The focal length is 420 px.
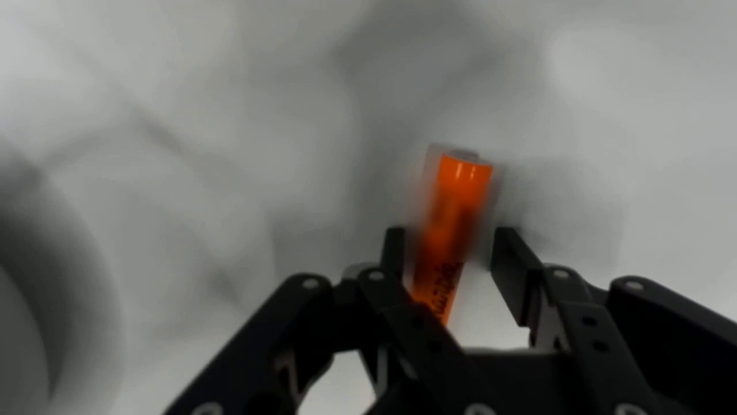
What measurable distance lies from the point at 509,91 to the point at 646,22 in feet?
0.173

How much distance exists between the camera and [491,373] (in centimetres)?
8.9

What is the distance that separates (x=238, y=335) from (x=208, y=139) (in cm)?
8.0

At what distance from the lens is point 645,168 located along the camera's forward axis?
168mm

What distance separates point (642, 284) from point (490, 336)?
0.267 feet

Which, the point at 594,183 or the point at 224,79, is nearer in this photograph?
the point at 224,79

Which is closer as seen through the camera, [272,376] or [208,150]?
[272,376]

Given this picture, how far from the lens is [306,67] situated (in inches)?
5.73

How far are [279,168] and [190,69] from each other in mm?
44

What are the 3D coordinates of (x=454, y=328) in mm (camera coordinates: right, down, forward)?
(36, 52, 185)

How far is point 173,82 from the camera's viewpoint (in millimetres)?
144

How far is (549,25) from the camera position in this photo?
0.148m

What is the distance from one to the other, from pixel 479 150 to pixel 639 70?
0.212ft

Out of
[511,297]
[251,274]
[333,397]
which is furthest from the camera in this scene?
[333,397]

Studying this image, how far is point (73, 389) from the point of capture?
0.180 meters

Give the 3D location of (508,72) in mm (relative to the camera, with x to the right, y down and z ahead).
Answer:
(49, -49, 152)

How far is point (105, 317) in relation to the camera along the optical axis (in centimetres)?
17.1

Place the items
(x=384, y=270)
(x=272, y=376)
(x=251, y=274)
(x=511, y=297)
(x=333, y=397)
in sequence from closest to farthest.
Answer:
(x=272, y=376) < (x=384, y=270) < (x=511, y=297) < (x=251, y=274) < (x=333, y=397)

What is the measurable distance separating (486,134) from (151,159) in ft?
0.403

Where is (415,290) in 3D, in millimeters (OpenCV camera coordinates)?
(17, 32, 167)

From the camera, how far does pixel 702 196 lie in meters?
0.173

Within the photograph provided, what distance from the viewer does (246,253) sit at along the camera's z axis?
16.7 centimetres
